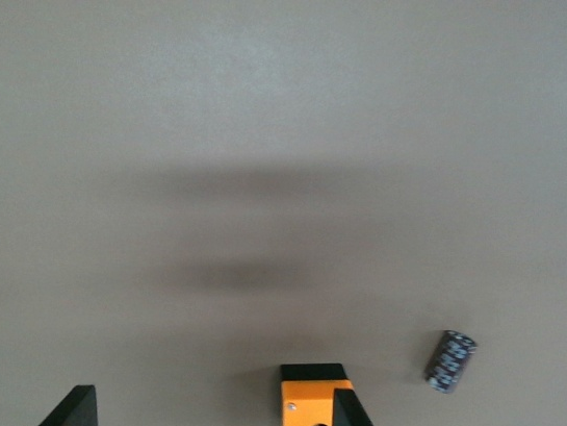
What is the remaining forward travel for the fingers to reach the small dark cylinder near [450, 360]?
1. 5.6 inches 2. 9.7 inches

2

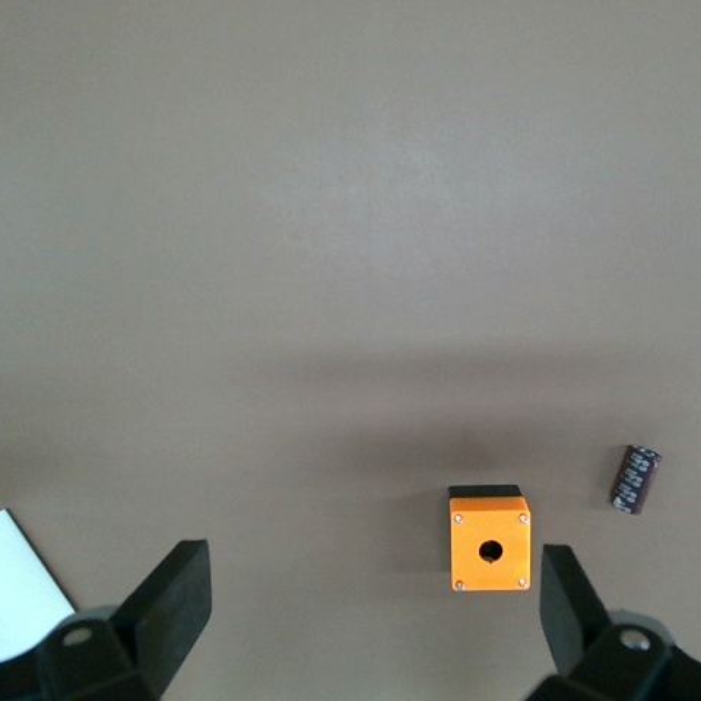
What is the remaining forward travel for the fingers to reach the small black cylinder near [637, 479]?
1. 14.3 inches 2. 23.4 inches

1

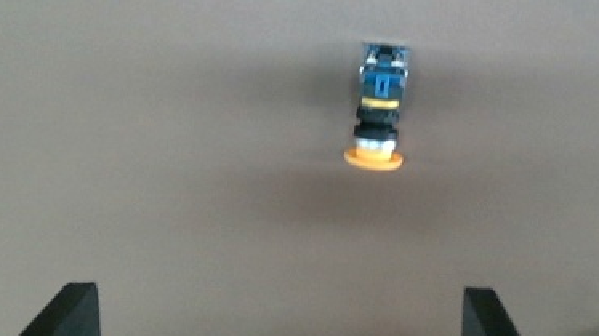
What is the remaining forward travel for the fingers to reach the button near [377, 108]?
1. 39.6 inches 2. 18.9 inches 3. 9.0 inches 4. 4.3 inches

3

